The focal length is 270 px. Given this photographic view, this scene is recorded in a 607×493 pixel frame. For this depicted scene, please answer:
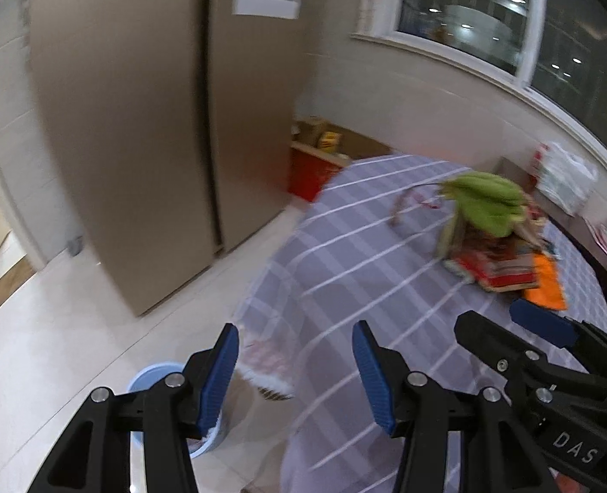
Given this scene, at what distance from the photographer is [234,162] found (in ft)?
2.90

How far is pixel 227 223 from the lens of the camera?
1018 millimetres

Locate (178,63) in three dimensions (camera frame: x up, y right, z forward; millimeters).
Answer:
(476, -313, 502)

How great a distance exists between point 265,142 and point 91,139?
66.1cm

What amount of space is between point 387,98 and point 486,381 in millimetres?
1291

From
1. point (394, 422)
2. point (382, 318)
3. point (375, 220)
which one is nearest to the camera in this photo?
point (394, 422)

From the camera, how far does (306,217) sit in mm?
261

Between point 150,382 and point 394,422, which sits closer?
point 394,422

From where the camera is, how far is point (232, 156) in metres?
0.86

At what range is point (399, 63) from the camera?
955 millimetres

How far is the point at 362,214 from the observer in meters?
0.27

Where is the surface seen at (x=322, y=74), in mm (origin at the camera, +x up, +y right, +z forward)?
(937, 111, 1216)

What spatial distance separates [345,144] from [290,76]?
1.889 feet

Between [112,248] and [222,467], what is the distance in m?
0.72

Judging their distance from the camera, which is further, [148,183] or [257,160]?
[257,160]

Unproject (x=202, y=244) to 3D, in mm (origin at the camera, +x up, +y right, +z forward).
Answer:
(9, -385, 962)

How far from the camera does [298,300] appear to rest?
19.5cm

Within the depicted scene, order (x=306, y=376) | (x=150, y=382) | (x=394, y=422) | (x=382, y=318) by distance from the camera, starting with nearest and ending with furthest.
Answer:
(x=394, y=422)
(x=306, y=376)
(x=382, y=318)
(x=150, y=382)

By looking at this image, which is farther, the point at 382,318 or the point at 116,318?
the point at 116,318

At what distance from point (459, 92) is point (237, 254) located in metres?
1.24

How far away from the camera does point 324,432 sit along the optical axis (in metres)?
0.13

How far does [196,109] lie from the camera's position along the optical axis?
643 mm

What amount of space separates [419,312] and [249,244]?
105.8cm
